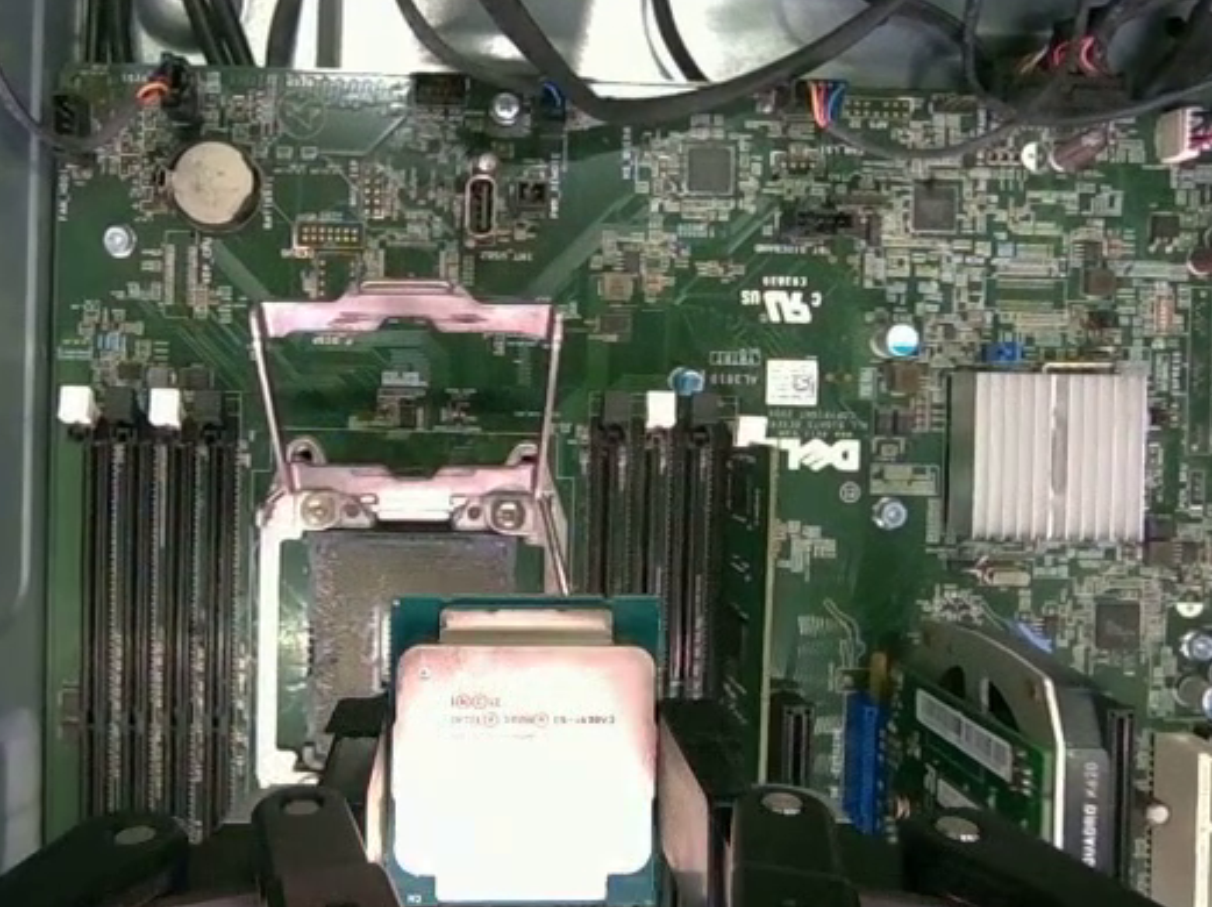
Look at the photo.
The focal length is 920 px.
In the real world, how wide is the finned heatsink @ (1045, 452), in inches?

1.8

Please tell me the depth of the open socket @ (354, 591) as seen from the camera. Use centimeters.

22.9

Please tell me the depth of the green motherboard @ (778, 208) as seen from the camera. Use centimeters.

23.4

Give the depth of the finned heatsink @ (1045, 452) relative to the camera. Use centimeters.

22.7

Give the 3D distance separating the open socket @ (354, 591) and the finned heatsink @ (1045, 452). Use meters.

0.175

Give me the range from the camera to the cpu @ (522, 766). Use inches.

5.6

